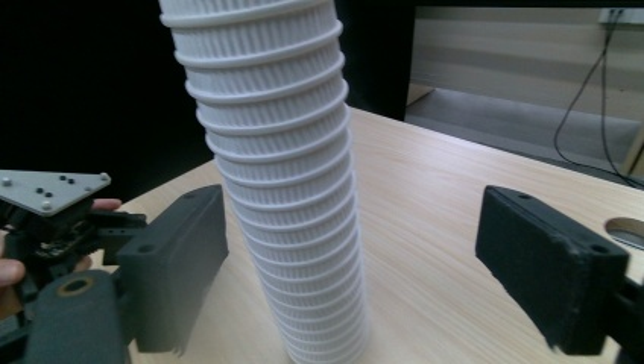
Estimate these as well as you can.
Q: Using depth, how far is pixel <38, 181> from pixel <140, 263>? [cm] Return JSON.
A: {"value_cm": 26.9}
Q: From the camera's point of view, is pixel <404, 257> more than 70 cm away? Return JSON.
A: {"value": false}
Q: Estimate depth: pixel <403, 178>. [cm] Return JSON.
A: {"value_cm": 47.4}
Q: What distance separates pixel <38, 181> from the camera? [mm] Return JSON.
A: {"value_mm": 257}
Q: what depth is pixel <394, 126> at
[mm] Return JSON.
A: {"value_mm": 603}
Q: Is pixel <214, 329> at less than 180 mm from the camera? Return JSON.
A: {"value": false}
